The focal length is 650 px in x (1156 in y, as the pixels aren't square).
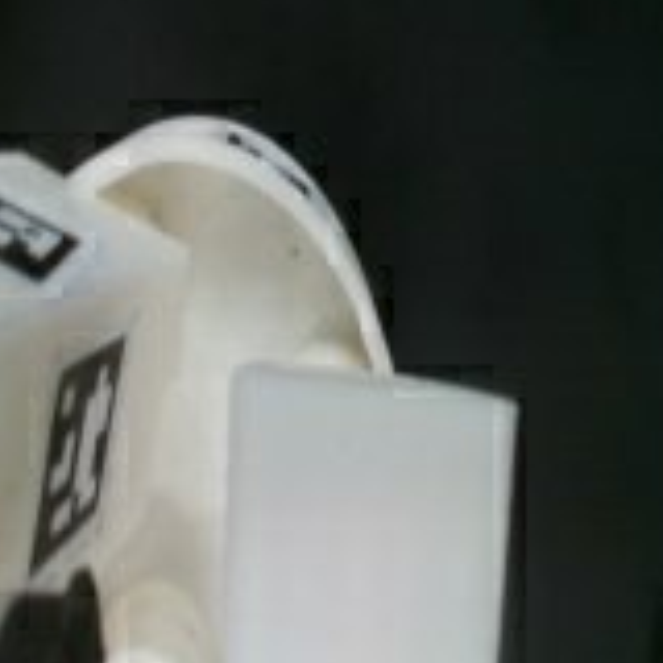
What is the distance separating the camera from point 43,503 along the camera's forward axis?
100 mm

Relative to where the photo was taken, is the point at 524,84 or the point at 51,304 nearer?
the point at 51,304

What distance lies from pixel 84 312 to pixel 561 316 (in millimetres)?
123

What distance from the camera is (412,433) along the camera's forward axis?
3.09 inches

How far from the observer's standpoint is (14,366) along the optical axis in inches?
3.32

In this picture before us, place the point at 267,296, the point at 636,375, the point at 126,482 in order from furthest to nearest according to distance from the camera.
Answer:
the point at 636,375 → the point at 267,296 → the point at 126,482

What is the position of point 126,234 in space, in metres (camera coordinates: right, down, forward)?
(-0.040, -0.011, 0.126)

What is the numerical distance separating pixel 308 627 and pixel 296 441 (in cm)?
1.4

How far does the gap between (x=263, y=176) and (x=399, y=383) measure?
0.063 meters

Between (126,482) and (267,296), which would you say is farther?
(267,296)

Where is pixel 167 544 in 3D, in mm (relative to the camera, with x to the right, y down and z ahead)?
(-41, 30, 166)

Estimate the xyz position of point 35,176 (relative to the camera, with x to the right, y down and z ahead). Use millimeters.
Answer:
(-57, -17, 126)

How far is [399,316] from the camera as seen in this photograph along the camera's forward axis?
17.2 cm

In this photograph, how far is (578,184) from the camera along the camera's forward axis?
16.9 centimetres

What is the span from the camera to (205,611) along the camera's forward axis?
16.8cm

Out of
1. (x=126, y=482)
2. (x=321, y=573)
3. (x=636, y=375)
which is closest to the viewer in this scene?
(x=321, y=573)

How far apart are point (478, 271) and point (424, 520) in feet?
0.320

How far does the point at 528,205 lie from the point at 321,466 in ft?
0.355

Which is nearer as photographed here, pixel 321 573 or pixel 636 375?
pixel 321 573

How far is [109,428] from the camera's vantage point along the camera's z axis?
118mm

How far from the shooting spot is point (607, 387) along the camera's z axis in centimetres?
17.7

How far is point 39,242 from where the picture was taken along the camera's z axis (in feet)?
0.346
